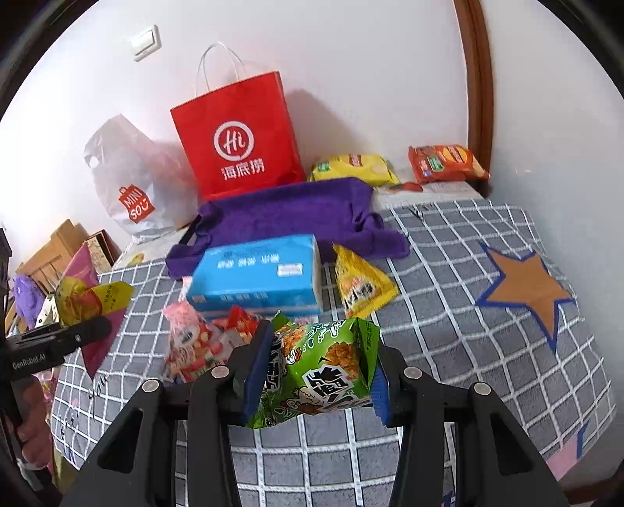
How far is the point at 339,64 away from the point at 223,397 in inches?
23.67

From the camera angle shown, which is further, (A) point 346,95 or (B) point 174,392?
(A) point 346,95

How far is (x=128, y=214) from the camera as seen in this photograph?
447 mm

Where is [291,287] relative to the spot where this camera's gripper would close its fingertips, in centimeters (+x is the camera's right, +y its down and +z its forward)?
(-2.5, -1.4, 10.9)

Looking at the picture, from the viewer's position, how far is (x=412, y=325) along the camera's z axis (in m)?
0.24

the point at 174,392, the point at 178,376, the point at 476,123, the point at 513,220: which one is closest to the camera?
the point at 174,392

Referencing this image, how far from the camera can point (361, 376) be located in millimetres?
87

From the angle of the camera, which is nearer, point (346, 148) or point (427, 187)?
point (427, 187)

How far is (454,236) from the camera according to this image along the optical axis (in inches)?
12.87

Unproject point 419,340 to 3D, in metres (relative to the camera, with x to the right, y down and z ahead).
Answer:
(0.106, 0.077, 0.225)

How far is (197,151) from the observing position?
1.370 feet

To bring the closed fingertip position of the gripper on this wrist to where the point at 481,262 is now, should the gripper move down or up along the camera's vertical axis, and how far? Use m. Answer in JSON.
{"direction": "up", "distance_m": 0.040}

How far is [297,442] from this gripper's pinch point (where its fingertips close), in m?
0.13

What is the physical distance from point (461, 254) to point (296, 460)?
0.32 metres

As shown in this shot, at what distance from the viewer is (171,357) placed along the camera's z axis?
19.0 centimetres

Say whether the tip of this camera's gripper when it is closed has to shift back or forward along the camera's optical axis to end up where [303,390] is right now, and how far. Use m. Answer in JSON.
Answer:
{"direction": "back", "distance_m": 0.040}

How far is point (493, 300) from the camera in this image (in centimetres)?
23.0

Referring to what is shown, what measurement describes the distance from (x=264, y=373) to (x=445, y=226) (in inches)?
14.32

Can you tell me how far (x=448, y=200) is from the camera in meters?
0.41

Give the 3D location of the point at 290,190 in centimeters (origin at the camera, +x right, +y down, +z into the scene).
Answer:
(-5.2, -15.2, 47.3)

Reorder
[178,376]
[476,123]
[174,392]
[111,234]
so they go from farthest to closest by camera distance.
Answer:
[111,234] > [476,123] > [178,376] > [174,392]

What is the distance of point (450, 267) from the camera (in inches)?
11.15

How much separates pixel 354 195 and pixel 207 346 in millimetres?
343

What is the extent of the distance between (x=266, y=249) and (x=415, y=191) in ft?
1.12

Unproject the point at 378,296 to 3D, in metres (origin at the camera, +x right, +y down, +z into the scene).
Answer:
(0.070, 0.035, 0.261)

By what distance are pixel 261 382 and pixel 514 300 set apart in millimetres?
300
